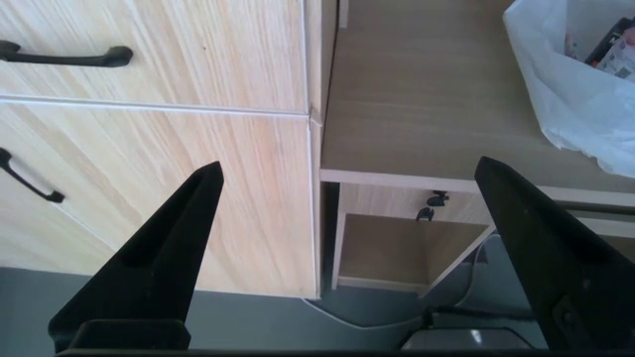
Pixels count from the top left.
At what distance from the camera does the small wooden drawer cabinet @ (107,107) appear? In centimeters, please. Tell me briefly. Around 34.7 centimetres.
